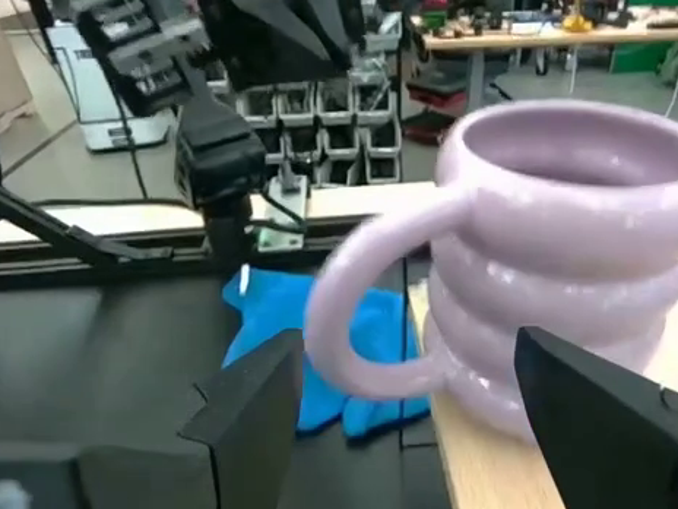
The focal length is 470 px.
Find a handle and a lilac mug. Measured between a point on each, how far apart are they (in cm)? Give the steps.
Handle: pixel (395, 233), depth ≈ 12.4 cm
Lilac mug: pixel (567, 218), depth ≈ 11.5 cm
Difference across the image ≈ 4.2 cm
Depth difference = 12.4 - 11.5 = 0.9 cm
Distance = √(difference across the image² + depth difference²) = √(4.2² + 0.9²) = 4.3 cm
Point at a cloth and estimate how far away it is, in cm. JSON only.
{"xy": [271, 304], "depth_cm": 44.6}
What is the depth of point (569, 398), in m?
0.079
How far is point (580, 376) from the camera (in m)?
0.075
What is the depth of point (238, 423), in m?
0.066
